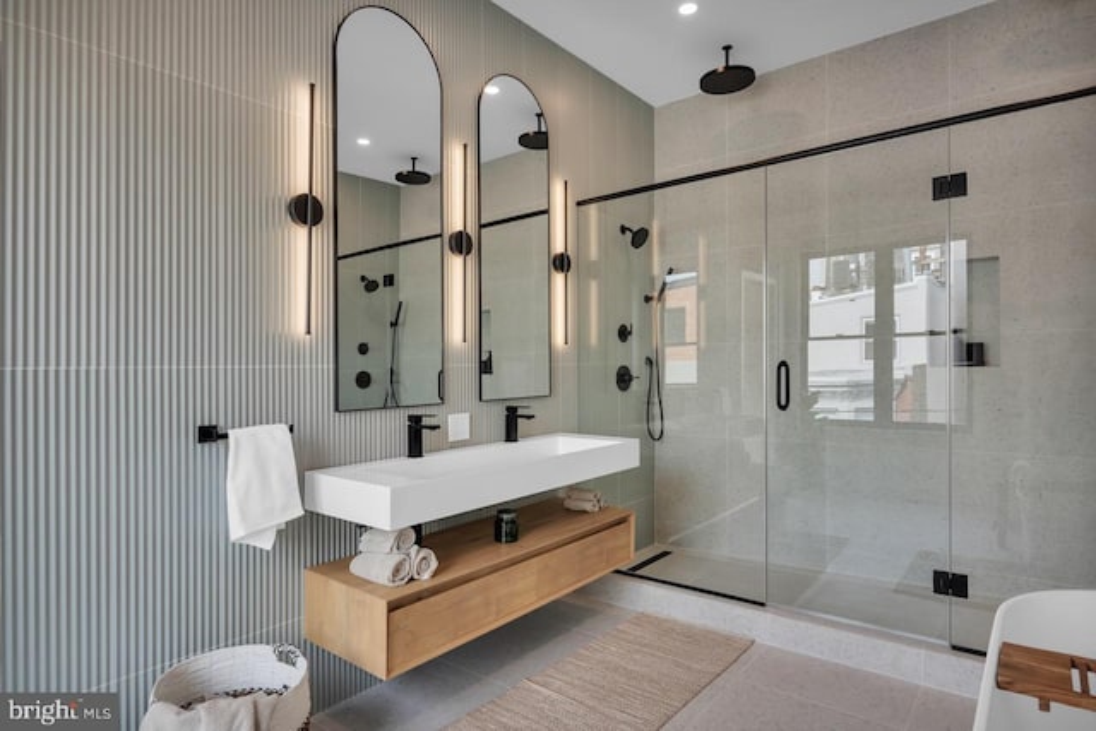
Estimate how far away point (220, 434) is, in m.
1.816
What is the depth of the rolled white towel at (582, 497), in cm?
290.8
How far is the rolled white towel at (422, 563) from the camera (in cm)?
197.5
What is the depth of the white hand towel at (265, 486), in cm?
183.4
